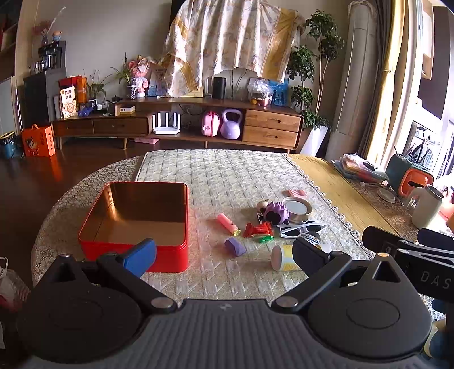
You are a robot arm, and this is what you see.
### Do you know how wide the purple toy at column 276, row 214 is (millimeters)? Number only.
48

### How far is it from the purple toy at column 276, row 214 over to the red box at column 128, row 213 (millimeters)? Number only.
316

